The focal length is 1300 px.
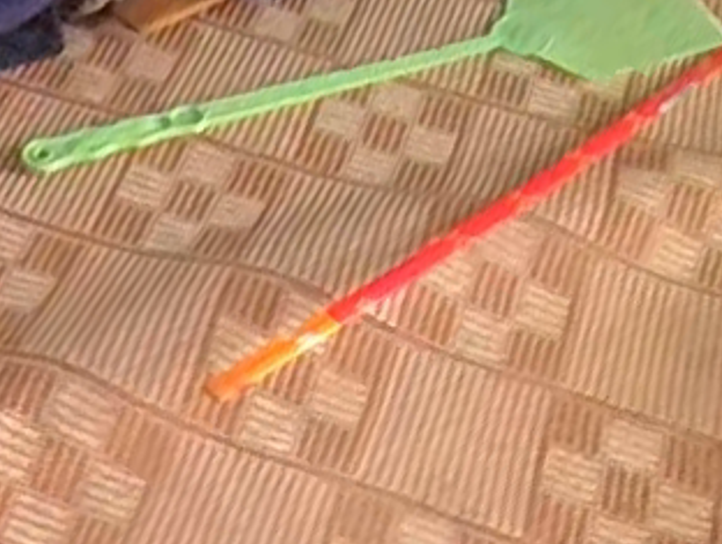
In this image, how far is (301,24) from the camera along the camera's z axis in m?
0.932

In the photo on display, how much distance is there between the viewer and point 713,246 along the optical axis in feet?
2.681

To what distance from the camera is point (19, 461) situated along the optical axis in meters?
0.675

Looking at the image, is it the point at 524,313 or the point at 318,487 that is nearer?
the point at 318,487

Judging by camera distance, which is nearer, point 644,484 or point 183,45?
point 644,484

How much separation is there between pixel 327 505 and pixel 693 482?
20.3 cm

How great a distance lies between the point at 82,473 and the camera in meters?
0.683

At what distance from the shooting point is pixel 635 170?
836 mm

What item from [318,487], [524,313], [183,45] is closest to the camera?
[318,487]

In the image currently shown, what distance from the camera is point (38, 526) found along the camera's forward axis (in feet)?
2.175

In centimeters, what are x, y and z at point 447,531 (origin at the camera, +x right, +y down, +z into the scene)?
(4.7, 13.9, 69.5)

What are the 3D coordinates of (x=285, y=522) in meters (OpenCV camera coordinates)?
(-0.040, 0.133, 0.687)

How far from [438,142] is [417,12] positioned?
0.449 ft

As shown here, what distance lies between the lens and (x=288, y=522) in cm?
68.7

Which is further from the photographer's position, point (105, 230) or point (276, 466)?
point (105, 230)

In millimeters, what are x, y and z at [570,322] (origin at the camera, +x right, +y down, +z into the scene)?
(126, 31, 787)

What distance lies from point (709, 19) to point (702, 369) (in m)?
0.288

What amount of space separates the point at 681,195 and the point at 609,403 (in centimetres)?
15.4

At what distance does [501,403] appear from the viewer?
74.5 cm

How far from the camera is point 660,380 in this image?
2.530 ft

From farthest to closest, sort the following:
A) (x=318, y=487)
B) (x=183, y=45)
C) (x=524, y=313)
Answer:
(x=183, y=45) → (x=524, y=313) → (x=318, y=487)

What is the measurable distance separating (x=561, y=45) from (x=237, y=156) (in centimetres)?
25.4

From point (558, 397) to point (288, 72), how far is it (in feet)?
0.991
